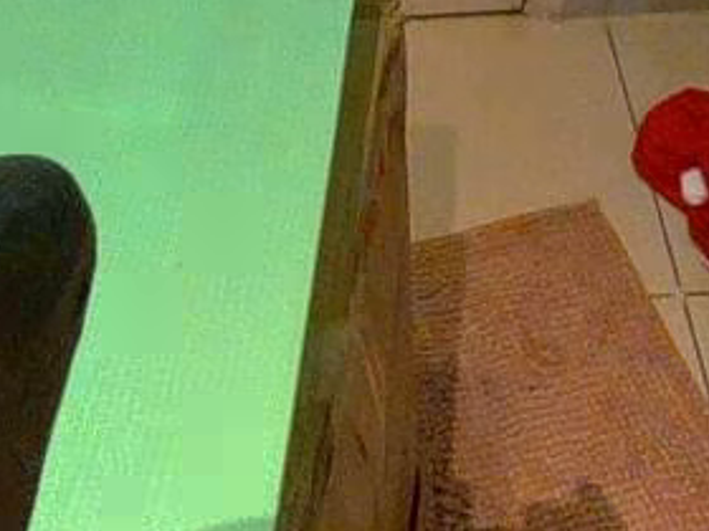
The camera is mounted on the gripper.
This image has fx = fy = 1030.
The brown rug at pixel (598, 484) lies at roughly 32.0 inches from the camera.
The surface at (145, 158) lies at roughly 12.7 inches from the camera.
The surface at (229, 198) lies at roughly 12.3 inches from the camera.
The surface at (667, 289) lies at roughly 35.7 inches from the camera.
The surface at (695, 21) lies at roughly 41.8 inches from the camera.
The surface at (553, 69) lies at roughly 41.8 inches from the camera.
